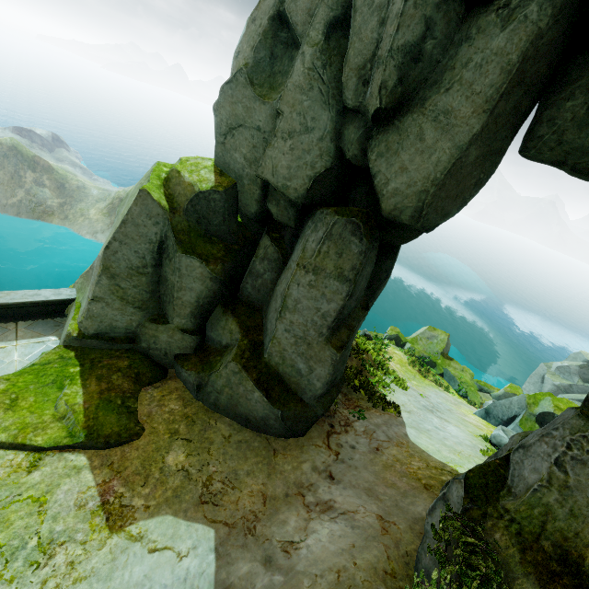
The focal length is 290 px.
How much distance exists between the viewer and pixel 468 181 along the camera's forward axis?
20.4 ft

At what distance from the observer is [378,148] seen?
21.5ft

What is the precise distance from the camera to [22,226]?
34.6 metres

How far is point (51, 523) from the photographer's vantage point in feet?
19.5

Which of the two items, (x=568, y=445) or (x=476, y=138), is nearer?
(x=568, y=445)

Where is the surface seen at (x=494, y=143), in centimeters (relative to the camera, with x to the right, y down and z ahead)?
(389, -295, 573)

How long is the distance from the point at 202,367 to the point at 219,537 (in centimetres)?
439

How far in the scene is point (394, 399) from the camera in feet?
40.6

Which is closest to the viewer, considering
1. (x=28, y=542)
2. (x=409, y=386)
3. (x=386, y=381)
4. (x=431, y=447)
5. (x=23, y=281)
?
(x=28, y=542)

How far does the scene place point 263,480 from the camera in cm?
791

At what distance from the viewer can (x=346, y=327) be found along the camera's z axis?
8828mm

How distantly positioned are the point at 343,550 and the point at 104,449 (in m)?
6.04

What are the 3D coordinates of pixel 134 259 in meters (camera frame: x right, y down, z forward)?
(-4.97, -1.07, 9.16)

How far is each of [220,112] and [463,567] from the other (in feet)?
36.6

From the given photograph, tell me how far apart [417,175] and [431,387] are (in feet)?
55.9

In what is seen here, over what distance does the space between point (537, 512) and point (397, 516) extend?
3.27 metres

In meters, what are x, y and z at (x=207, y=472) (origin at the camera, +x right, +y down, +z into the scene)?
(-2.26, 4.63, 7.66)

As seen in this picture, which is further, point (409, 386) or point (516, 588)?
point (409, 386)

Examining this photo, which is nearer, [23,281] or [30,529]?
[30,529]

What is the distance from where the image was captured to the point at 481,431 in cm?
1316

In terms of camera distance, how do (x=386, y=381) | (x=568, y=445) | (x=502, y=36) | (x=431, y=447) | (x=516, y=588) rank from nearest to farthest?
1. (x=516, y=588)
2. (x=568, y=445)
3. (x=502, y=36)
4. (x=431, y=447)
5. (x=386, y=381)

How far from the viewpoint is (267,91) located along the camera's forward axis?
7.75 m

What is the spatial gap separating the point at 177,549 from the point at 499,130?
10634mm
